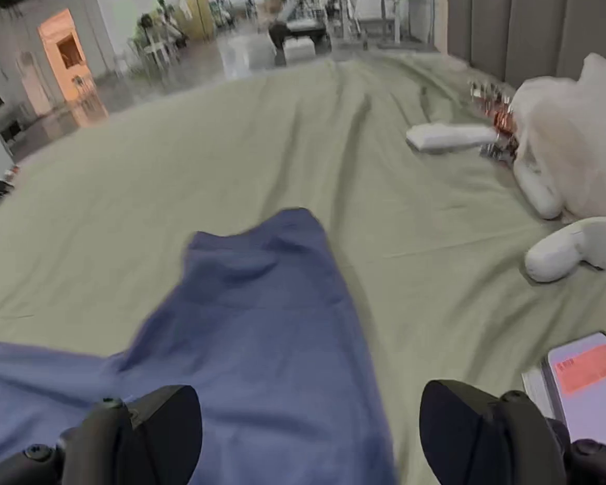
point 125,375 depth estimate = 20.2cm.
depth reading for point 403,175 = 33.8cm.
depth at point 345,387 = 18.3cm.
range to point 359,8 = 356.7cm.
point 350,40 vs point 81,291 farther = Point 350,40.
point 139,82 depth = 397.4cm.
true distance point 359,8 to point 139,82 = 366.9cm.
